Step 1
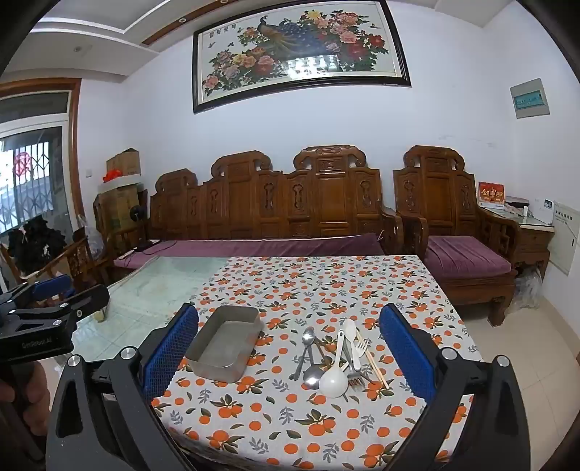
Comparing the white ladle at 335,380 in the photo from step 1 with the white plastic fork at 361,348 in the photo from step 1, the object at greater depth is the white plastic fork.
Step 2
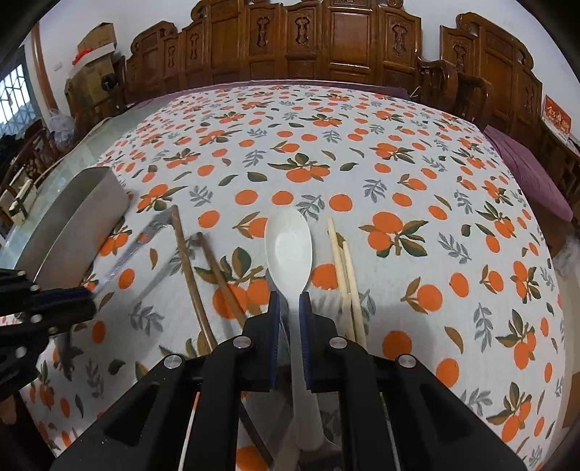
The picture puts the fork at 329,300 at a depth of 142 mm.
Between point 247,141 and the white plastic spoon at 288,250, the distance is 193 mm.
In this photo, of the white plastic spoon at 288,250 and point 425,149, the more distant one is point 425,149.
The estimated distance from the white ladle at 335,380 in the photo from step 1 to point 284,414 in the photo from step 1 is 112 mm.
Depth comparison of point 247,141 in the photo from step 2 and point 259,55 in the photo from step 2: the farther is point 259,55 in the photo from step 2.
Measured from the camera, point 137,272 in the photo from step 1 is 962 mm away.
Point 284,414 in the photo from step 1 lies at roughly 310 mm from the camera.
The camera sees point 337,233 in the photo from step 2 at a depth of 174 mm.
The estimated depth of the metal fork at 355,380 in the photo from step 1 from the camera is 361 mm.
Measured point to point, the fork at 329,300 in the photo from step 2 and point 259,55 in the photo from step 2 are 1308 mm apart.
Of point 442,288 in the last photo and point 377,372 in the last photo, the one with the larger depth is point 442,288 in the last photo.
